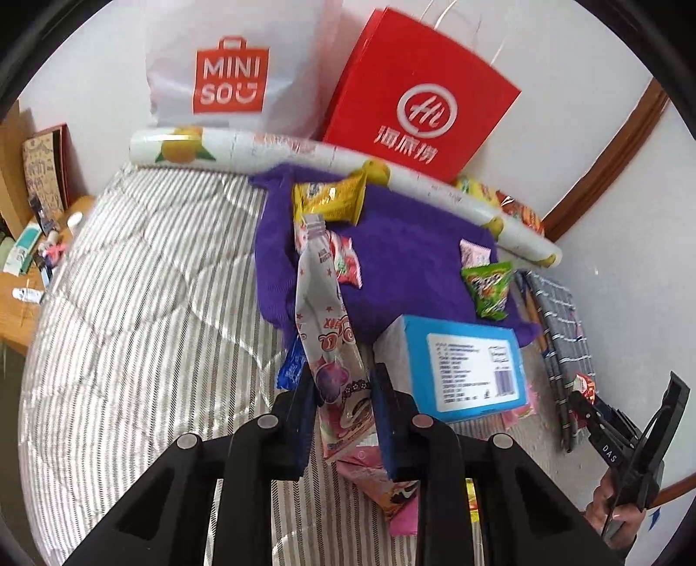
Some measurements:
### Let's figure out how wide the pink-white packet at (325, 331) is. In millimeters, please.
The real width of the pink-white packet at (325, 331) is roughly 22 mm.

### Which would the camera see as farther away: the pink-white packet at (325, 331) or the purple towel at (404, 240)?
Between the pink-white packet at (325, 331) and the purple towel at (404, 240), the one lying at greater depth is the purple towel.

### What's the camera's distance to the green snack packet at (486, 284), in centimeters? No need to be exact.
From where the picture was taken, the green snack packet at (486, 284) is about 31 cm away.

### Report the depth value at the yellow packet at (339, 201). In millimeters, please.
Along the camera's viewing axis, the yellow packet at (339, 201) is 270 mm out.

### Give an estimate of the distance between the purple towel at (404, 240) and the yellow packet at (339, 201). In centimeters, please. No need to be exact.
The Euclidean distance from the purple towel at (404, 240) to the yellow packet at (339, 201) measures 12 cm.

